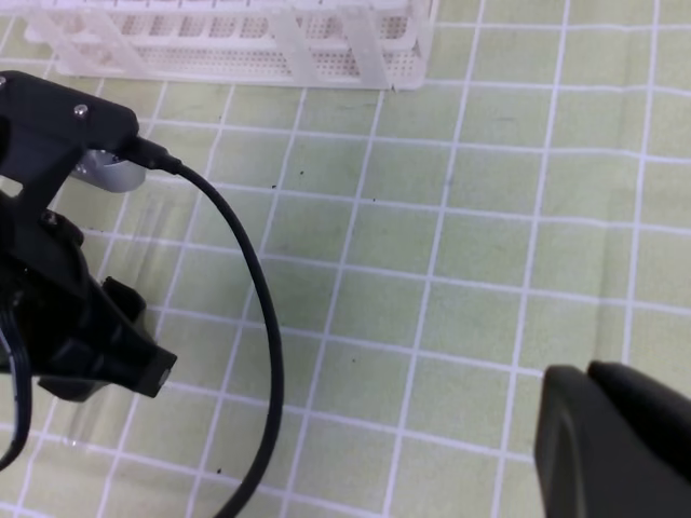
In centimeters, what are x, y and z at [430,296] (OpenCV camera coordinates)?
(4.8, 1.0, 33.1)

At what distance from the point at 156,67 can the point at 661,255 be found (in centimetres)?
30.6

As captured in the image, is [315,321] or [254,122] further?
[254,122]

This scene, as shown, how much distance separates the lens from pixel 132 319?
35.2cm

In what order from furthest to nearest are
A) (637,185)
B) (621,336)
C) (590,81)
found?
(590,81) > (637,185) > (621,336)

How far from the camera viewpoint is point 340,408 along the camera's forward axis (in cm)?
32.2

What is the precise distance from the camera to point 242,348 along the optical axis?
1.131ft

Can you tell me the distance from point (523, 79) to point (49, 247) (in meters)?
0.256

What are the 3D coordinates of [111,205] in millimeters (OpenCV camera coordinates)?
(-133, -43, 395)

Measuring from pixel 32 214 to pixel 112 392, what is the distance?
0.432 ft

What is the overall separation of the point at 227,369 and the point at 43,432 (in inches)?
4.18

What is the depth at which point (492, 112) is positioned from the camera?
35.8 centimetres

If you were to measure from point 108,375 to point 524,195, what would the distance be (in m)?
0.218

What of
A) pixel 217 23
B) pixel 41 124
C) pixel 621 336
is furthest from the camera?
pixel 217 23

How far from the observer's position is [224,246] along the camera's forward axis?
1.208 ft

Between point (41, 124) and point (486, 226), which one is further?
point (486, 226)

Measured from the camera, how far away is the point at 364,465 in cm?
31.1

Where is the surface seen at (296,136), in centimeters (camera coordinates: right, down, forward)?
(-2.2, -8.2, 38.2)

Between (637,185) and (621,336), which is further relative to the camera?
(637,185)

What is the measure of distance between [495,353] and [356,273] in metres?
0.081

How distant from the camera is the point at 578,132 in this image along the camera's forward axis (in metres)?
0.343

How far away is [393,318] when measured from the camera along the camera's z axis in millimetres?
332

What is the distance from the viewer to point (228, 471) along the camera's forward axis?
325 millimetres
